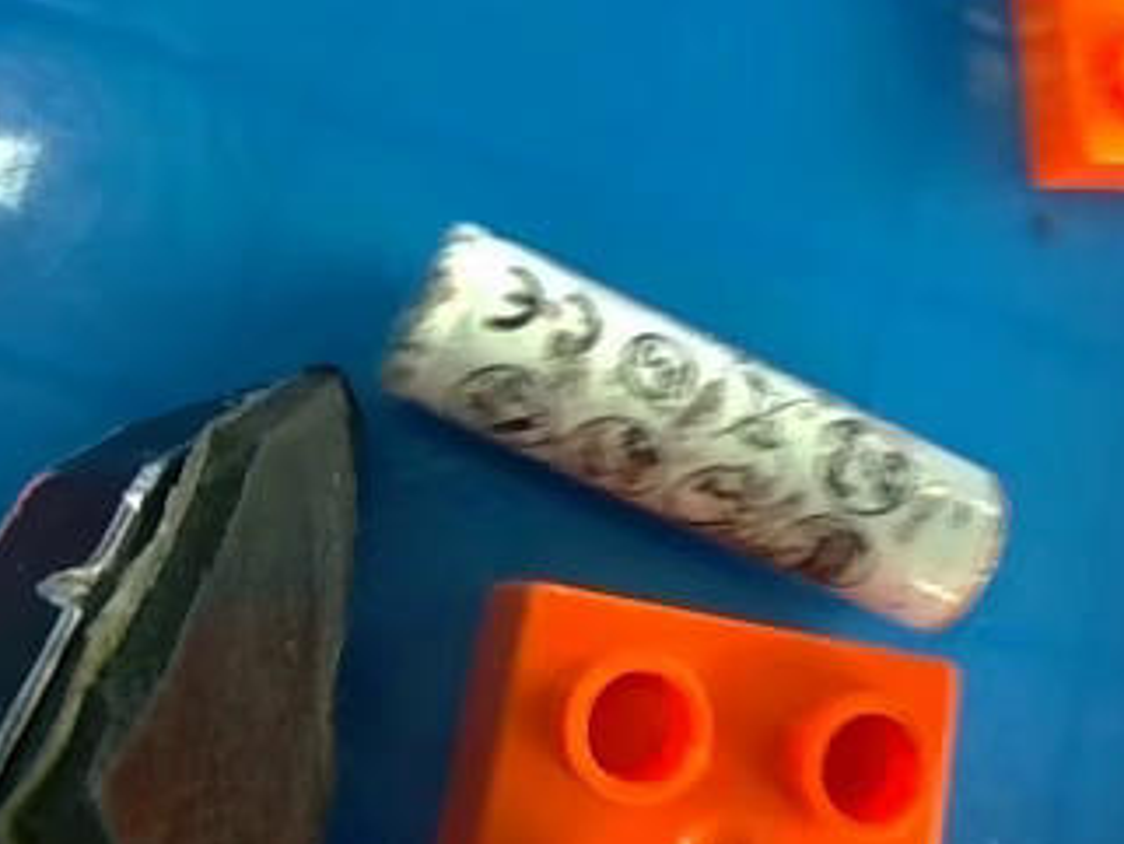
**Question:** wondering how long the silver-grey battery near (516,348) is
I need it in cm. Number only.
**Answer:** 5.0

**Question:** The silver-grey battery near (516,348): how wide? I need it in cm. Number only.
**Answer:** 1.4

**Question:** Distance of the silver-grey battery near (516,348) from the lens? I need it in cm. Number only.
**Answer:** 10.1

